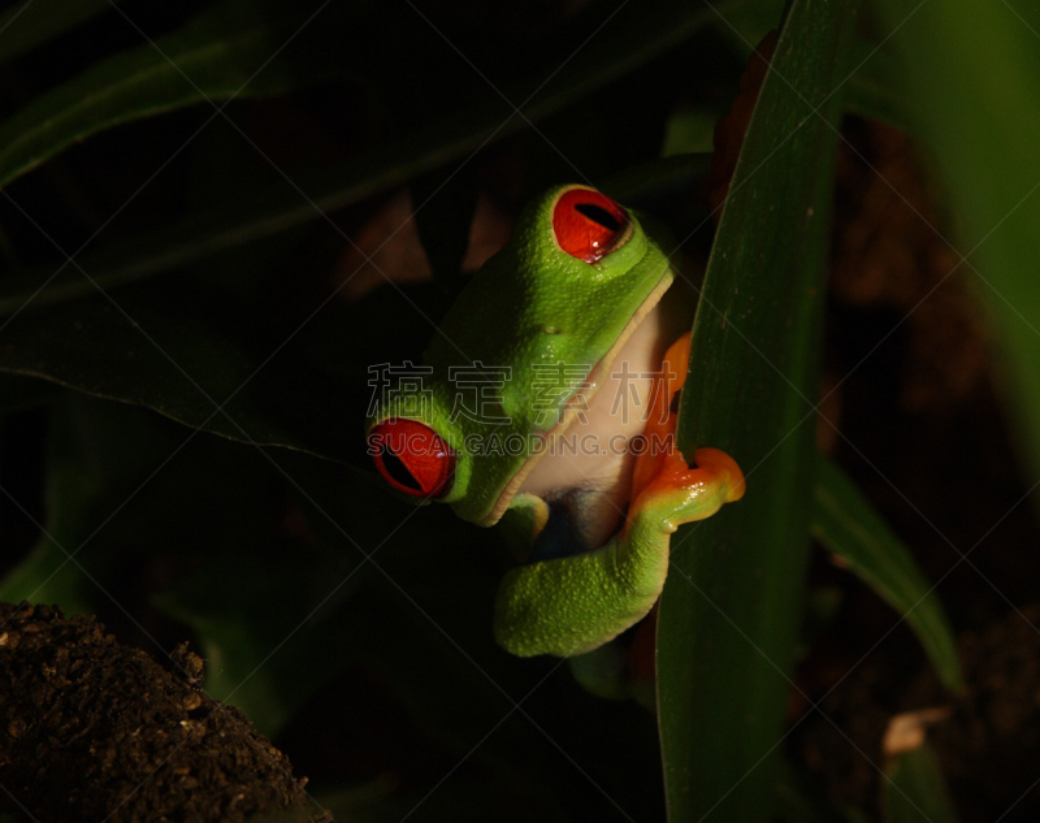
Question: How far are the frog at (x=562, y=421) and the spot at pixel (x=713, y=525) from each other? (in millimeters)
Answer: Best guess: 11 millimeters.

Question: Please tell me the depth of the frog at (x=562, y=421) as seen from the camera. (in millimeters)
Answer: 62 millimeters, roughly.

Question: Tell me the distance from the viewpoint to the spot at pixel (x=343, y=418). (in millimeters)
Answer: Maybe 70 millimeters.

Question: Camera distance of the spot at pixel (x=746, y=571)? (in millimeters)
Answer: It's about 62 millimeters away.

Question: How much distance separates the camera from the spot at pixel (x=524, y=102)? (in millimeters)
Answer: Somewhere near 79 millimeters.

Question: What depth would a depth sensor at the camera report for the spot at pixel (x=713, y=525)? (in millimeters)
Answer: Depth: 61 millimeters.

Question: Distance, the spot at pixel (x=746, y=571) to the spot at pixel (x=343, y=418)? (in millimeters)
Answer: About 28 millimeters.

